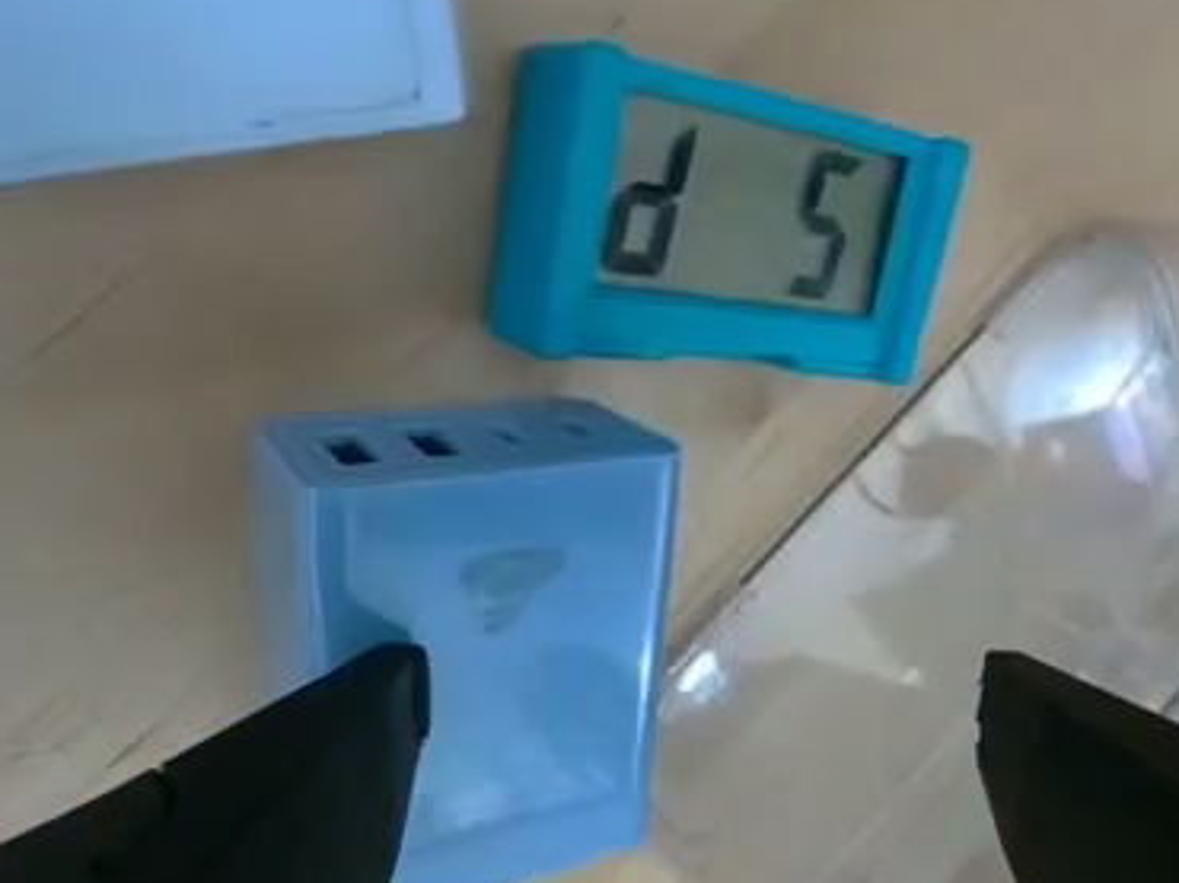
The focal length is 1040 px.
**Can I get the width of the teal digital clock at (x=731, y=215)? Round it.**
0.03 m

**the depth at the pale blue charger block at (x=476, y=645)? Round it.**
0.11 m

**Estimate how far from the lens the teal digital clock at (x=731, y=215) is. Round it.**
0.13 m

